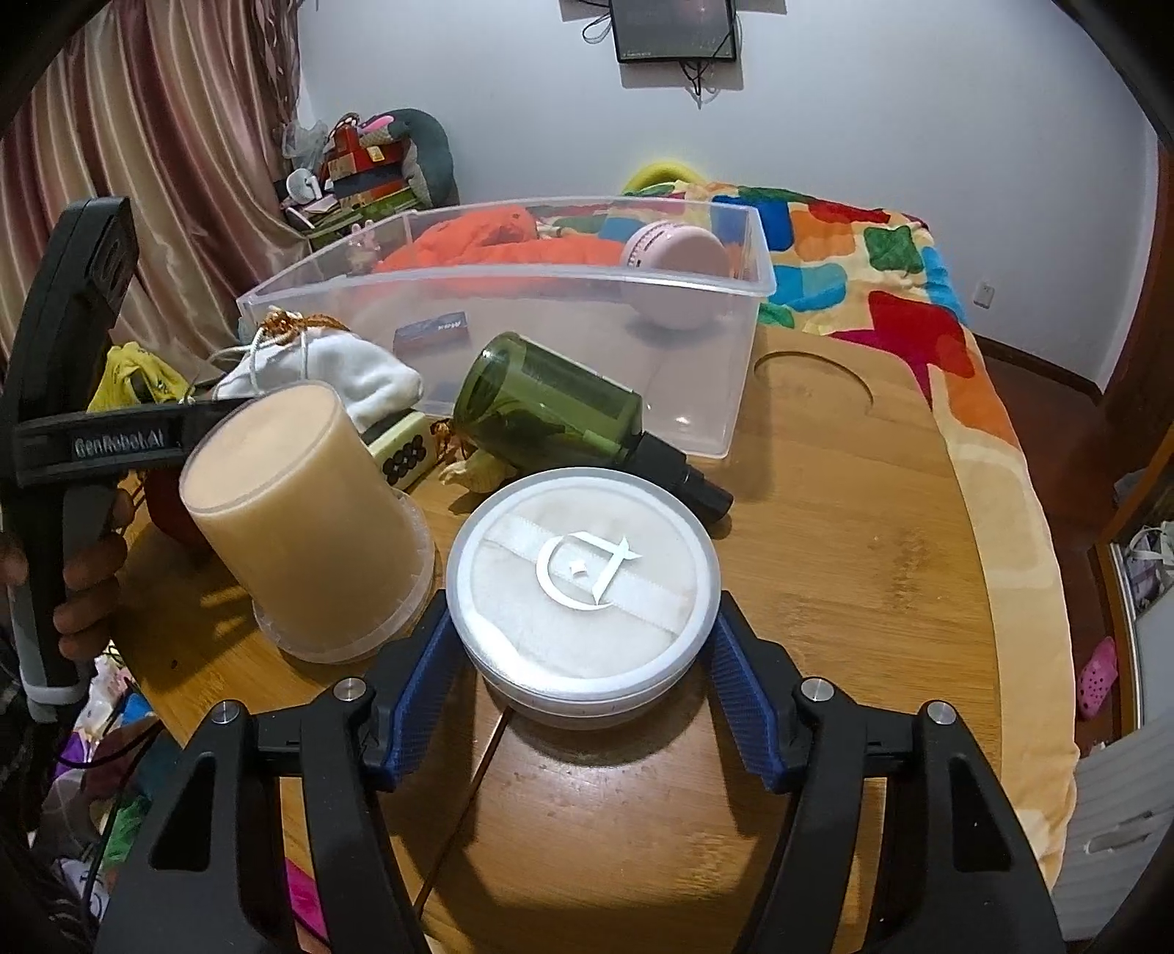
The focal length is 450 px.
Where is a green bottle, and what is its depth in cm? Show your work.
Position in the image: (536, 409)
Endpoints: (467, 377), (729, 505)
Size in pixels = sqrt((729 - 467)^2 + (505 - 377)^2) = 292 px
True size ≈ 9.5 cm
Distance from the camera = focal length * true size / size in pixels = 450 * 9.5 / 292 = 14.6 cm
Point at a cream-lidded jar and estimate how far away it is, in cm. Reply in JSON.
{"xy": [585, 581], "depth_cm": 10.0}
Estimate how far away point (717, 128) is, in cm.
112.9
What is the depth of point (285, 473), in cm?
8.6
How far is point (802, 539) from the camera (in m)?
0.14
